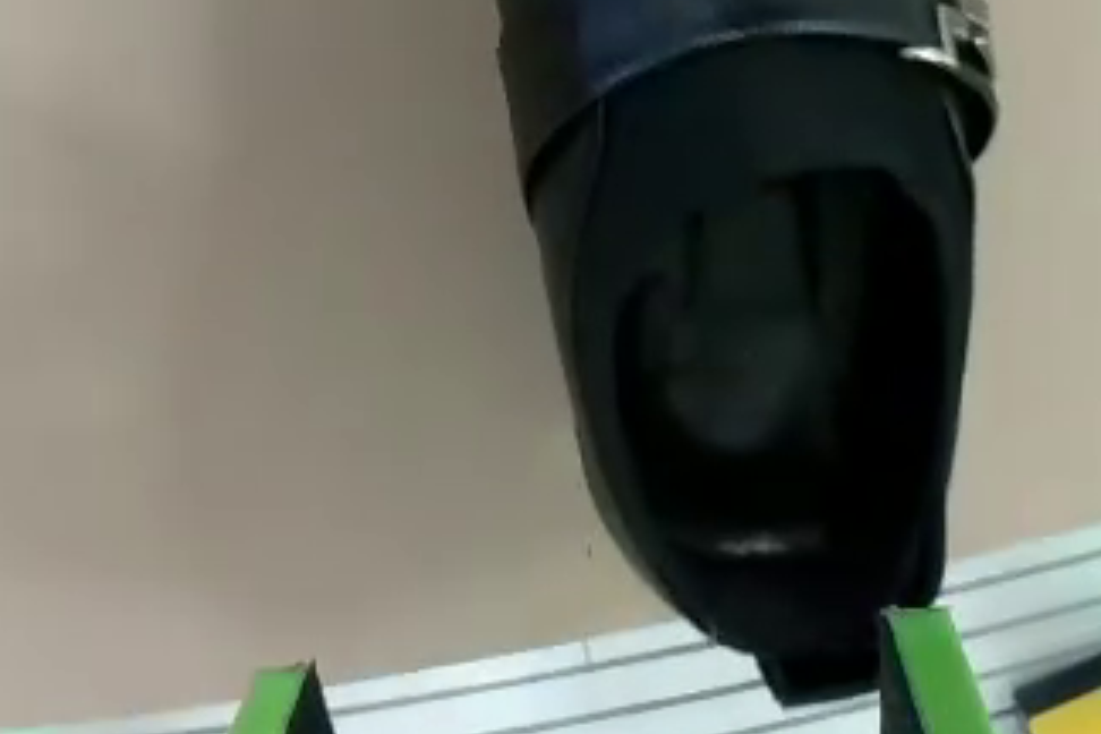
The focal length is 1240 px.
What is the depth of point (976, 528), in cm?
33.0
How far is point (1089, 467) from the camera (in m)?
0.326
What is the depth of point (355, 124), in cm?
25.1
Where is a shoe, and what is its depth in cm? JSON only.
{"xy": [718, 15], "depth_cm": 16.2}
